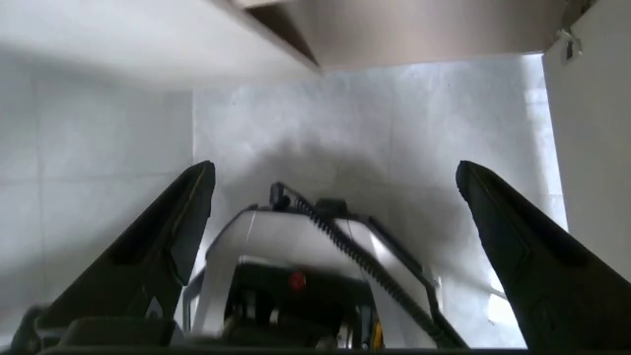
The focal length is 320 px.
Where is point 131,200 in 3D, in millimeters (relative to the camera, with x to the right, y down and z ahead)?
(-439, 54, 772)

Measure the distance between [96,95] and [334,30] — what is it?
510 mm

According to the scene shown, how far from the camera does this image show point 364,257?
0.530 m

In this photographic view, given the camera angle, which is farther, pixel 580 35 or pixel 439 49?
pixel 439 49

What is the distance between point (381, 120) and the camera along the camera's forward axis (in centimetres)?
74.1

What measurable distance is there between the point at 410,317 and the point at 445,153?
356 mm

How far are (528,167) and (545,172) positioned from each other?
0.099ft

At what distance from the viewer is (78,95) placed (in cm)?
63.8

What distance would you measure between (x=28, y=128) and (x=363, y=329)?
68.3 centimetres

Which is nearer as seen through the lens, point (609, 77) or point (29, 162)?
point (609, 77)

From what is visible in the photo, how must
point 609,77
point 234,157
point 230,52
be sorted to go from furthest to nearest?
1. point 234,157
2. point 230,52
3. point 609,77

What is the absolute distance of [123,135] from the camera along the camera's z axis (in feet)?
2.411

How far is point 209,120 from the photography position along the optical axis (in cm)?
90.7

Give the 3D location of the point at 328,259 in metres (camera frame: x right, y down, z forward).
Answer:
(0.024, 0.142, 0.564)

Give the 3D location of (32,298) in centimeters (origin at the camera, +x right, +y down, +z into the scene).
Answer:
(-52.7, 22.4, 60.1)

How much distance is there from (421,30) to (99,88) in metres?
0.653

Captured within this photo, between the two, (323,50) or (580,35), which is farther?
(323,50)

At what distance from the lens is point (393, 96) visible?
28.58 inches

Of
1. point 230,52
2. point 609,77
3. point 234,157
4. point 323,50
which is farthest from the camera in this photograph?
point 234,157

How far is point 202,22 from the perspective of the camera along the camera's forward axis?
373 mm

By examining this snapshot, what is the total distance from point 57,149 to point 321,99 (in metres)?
0.555

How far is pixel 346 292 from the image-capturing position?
1.827ft

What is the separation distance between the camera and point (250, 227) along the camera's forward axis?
0.611m
